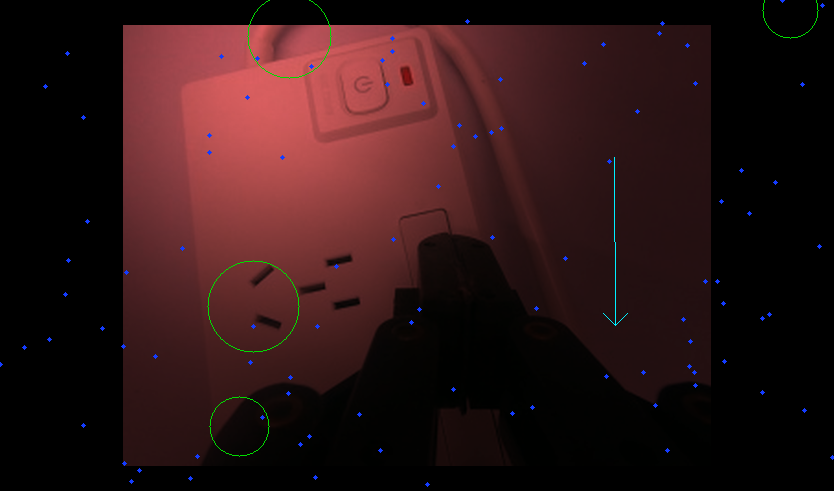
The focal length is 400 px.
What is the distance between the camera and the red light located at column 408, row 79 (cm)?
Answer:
About 12 cm from the camera.
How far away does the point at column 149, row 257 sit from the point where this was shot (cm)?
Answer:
Estimated at 15 cm.
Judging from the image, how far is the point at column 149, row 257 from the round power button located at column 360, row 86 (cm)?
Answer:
Approximately 10 cm.
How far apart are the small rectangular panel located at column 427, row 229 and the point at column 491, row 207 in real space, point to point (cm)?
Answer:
The distance is about 3 cm.
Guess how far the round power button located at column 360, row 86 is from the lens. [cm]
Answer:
Depth: 12 cm.
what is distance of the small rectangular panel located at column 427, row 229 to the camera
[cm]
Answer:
11 cm or so.
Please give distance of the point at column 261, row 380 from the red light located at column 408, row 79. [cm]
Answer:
About 10 cm.
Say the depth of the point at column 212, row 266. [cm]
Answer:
The depth is 12 cm.
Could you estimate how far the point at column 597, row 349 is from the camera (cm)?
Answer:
It's roughly 13 cm from the lens.
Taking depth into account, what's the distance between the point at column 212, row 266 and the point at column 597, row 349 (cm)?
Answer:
approx 12 cm
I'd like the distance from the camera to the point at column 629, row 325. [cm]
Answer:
13 cm from the camera.
